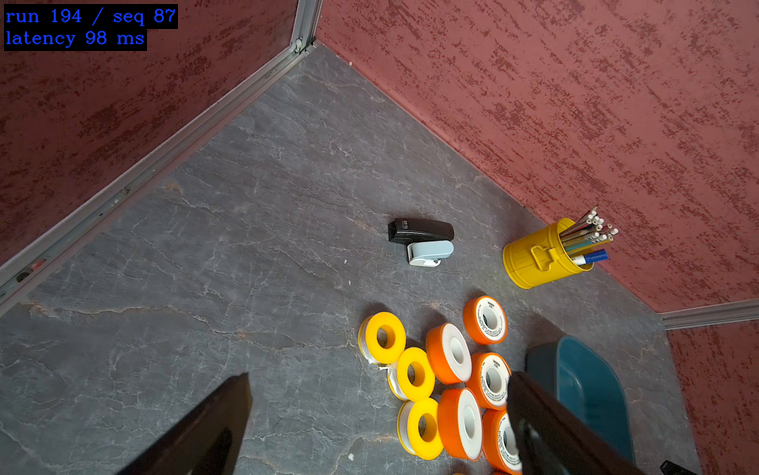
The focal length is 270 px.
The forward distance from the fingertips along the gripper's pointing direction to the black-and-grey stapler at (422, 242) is 31.2 centimetres.
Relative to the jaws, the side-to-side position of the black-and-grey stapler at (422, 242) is 7.4 centimetres right.
